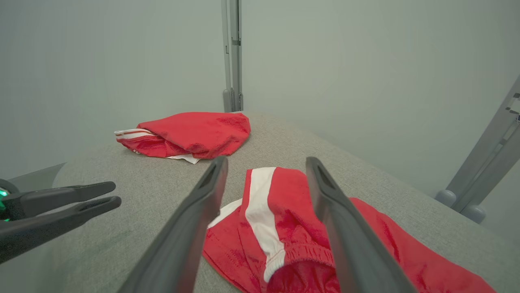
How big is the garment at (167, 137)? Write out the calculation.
Physical span ≈ 23.7 cm
Edge pixels: (116, 137), (247, 137)
Apparent span = 247 - 116 = 131 px
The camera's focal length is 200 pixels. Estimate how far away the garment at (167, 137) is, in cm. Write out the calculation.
Distance = focal length × physical span / apparent span = 200 × 23.7 / 131 = 36.2 cm
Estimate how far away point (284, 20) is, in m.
0.734
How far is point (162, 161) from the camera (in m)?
0.349
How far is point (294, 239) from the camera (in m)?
0.179
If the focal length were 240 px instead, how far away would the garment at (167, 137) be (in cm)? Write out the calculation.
Distance = focal length × physical span / apparent span = 240 × 23.7 / 131 = 43.4 cm
